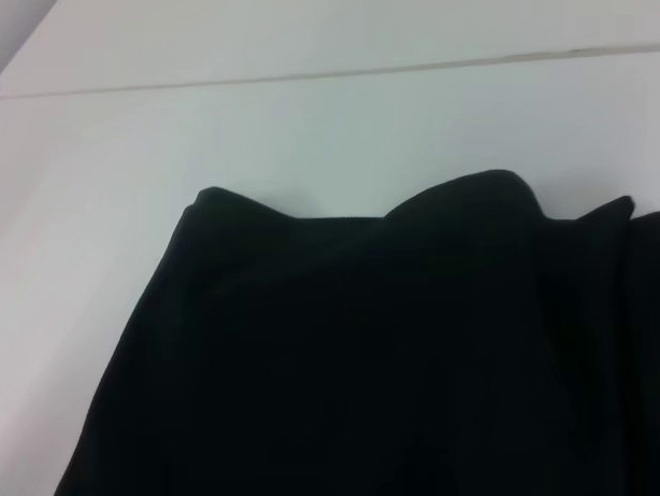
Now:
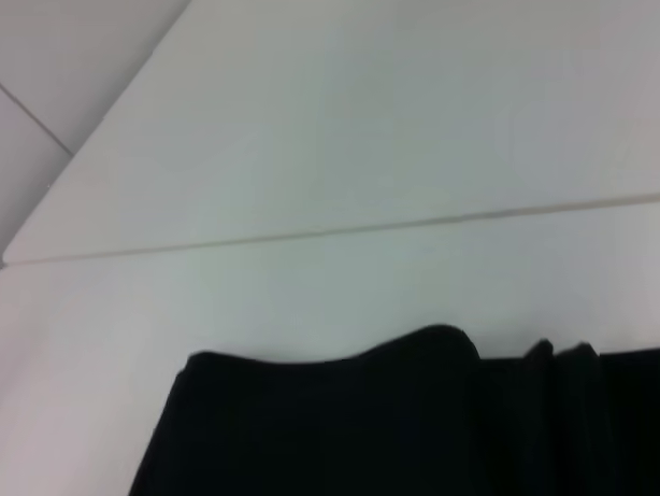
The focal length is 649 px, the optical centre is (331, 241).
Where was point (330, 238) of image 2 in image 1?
[368, 81]
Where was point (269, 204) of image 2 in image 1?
[295, 42]
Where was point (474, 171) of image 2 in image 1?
[548, 9]
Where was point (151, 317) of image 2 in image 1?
[159, 160]
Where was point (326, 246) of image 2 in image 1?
[363, 90]
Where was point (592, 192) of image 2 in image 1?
out of view
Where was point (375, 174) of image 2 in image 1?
[425, 10]
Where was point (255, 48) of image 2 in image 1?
out of view
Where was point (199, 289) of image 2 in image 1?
[214, 132]
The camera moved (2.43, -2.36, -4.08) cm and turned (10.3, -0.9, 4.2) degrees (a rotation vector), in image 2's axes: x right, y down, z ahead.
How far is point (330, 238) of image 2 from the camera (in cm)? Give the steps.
In image 1: (368, 81)
Lens distortion: small
Without the rotation = (368, 81) rotated by (-10.3, 0.9, -4.2) degrees = (370, 198)
Shift in x = 370 - 330 = 40 px
Pixels from centre = 370 - 331 = 39 px
Depth = (focal length × move right - pixels from centre × move ahead) / shift = (649 × 2.43 - 39 × (-4.08)) / 40 = (1577.07 - (-159.12)) / 40 = 1736.19 / 40 = 43.4 cm
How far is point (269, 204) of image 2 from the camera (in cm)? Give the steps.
In image 1: (295, 42)
Lens distortion: small
Without the rotation = (295, 42) rotated by (-10.3, 0.9, -4.2) degrees = (297, 167)
Shift in y = 167 - 204 = -37 px
Pixels from centre = 167 - 241 = -74 px
Depth = (focal length × move down - pixels from centre × move ahead) / shift = (649 × (-2.36) - (-74) × (-4.08)) / (-37) = (-1531.64 - 301.92) / (-37) = -1833.56 / (-37) = 49.6 cm
